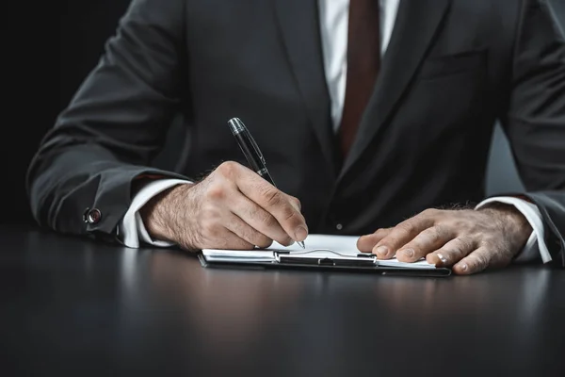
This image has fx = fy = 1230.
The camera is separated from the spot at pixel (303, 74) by 143.7 centimetres.
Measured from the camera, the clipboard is 102.7 centimetres away.
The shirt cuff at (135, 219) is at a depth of 118.5 centimetres.
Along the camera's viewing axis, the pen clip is 114.5 centimetres out.
